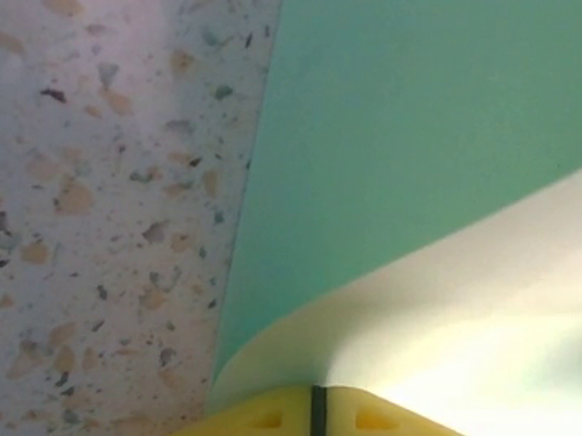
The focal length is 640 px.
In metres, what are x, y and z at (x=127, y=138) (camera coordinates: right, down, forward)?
(-0.017, -0.008, 0.068)

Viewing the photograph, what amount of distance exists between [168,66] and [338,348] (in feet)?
0.16

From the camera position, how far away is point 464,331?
107 mm

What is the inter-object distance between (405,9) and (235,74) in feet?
0.08

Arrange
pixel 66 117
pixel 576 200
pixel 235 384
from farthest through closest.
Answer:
pixel 576 200
pixel 235 384
pixel 66 117

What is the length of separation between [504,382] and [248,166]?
0.07m

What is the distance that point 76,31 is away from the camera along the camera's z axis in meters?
0.06

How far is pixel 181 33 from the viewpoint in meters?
0.07

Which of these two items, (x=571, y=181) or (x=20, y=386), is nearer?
(x=20, y=386)

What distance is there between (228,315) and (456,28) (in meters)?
0.05

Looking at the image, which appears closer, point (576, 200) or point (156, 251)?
point (156, 251)

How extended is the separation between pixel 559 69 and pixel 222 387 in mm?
68

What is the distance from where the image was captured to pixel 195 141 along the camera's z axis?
0.07 metres

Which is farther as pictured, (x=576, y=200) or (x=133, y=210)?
(x=576, y=200)

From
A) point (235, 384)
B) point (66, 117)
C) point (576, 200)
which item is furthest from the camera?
point (576, 200)

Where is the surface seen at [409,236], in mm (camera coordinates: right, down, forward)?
(17, 3, 92)

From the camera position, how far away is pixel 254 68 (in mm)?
72

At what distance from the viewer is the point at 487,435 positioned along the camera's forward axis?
122mm

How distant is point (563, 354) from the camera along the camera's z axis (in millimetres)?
124

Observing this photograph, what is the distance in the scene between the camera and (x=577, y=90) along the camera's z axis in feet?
0.32

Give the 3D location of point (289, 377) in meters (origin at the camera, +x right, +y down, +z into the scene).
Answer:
(0.000, 0.023, 0.092)

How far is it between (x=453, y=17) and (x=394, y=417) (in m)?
0.05

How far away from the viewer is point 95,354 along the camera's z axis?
76 millimetres
